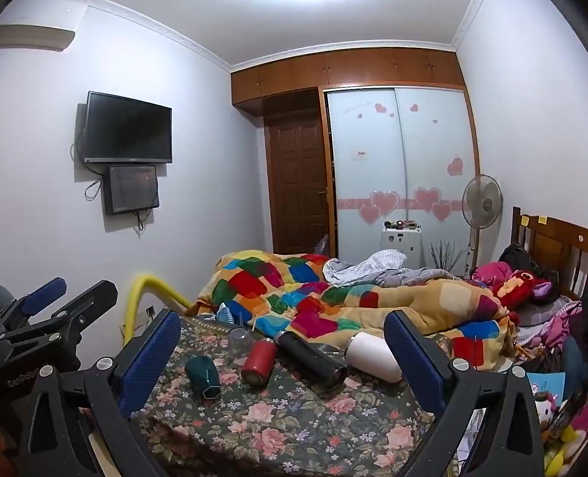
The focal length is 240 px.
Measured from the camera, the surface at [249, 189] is 293.8 cm away.
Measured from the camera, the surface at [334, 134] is 225.5 cm away.
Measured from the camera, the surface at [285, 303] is 106.9 cm away.
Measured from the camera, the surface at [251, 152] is 294.4 cm away.
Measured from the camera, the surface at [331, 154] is 229.3 cm away.
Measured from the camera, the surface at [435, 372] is 6.8 cm away.
